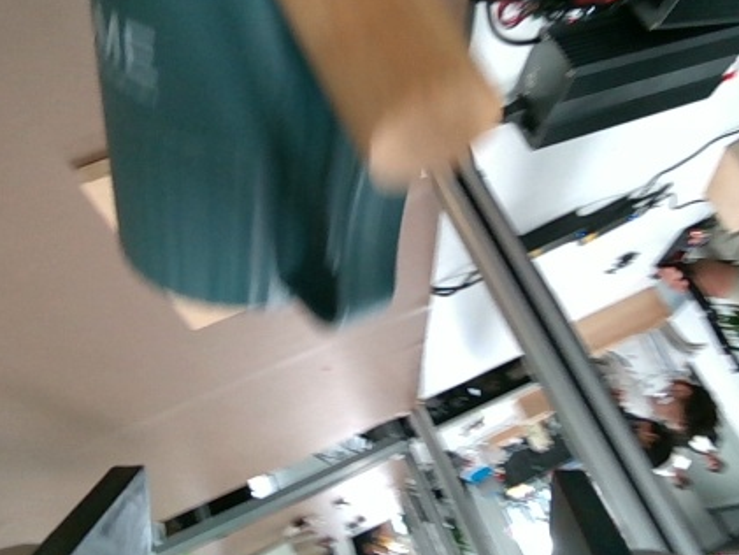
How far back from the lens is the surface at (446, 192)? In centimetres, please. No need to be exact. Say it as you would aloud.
Sixty-six centimetres.
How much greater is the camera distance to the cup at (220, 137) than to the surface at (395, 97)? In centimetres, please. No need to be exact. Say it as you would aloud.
Six centimetres.
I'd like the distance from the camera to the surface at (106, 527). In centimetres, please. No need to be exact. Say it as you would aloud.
Thirteen centimetres.
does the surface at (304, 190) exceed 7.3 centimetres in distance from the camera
Yes.
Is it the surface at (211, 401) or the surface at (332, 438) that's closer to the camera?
The surface at (211, 401).
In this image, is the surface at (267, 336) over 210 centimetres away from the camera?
No.
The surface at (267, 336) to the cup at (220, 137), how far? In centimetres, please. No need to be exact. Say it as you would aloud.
Eighty-two centimetres.
